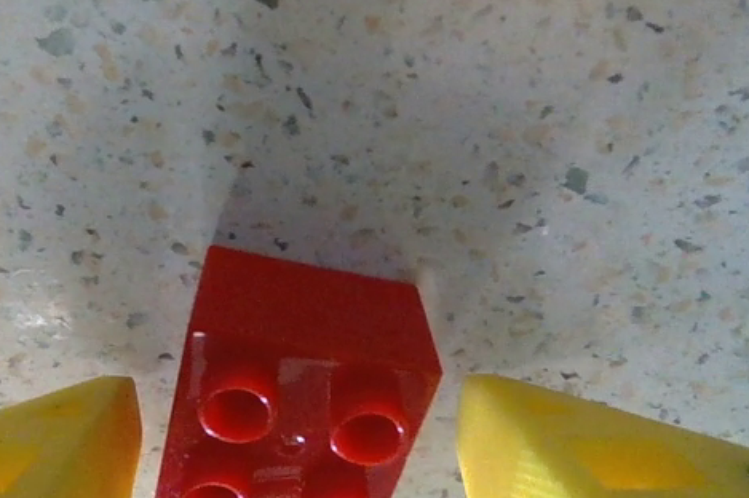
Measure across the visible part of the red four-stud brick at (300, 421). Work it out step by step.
True size ~ 2.9 cm
Opposite edges: (175, 397), (413, 444)
Size in pixels = sqrt((413 - 175)**2 + (444 - 397)**2) = 243 px
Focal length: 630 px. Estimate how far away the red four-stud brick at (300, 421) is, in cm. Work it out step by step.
Distance = focal length * true size / size in pixels = 630 * 2.9 / 243 = 7.5 cm
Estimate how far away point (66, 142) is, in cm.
8.5
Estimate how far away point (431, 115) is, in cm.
8.3
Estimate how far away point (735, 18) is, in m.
0.077
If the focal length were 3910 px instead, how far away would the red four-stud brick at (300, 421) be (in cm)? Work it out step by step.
Distance = focal length * true size / size in pixels = 3910 * 2.9 / 243 = 46.7 cm
